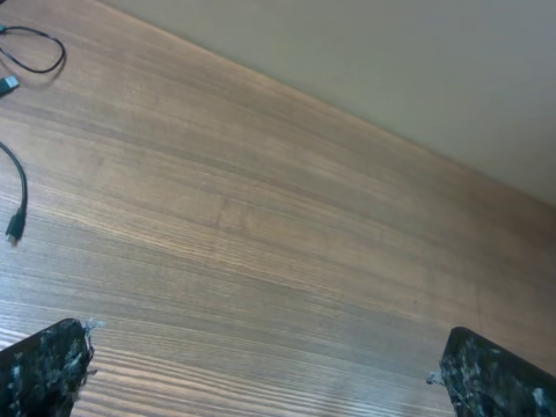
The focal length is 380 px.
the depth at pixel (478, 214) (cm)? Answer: 77.9 centimetres
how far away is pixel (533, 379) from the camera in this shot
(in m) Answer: 0.067 metres
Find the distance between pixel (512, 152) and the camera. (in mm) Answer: 797 millimetres
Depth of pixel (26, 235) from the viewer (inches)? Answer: 15.6 inches
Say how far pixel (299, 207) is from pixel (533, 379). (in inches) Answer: 20.2 inches
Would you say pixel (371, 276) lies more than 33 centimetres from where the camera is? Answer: Yes
